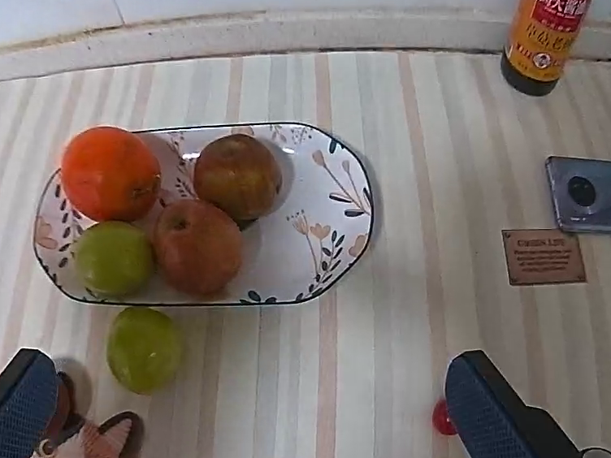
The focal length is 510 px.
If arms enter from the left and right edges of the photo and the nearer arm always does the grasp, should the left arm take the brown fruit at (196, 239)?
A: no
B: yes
B

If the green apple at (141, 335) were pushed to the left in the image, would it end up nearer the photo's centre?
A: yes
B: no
B

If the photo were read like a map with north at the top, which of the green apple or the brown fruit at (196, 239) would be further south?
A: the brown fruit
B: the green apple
B

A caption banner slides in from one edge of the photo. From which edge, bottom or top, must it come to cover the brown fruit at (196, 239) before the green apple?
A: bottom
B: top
B

